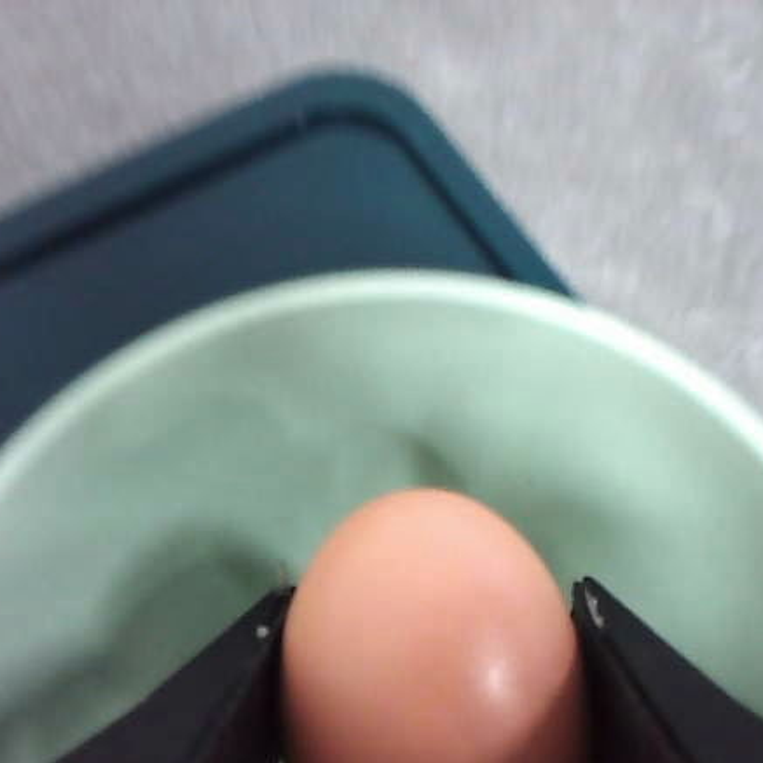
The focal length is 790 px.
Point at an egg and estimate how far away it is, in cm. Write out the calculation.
Pixel: (437, 690)
Edges: (281, 663), (580, 663)
Span in pixels = 580 − 281 = 299 px
Actual span ≈ 4.1 cm
Depth = focal length × actual span / span in pixels = 790 × 4.1 / 299 = 10.8 cm
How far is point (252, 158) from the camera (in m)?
0.198
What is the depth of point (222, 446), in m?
0.135
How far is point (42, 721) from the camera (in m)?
0.120
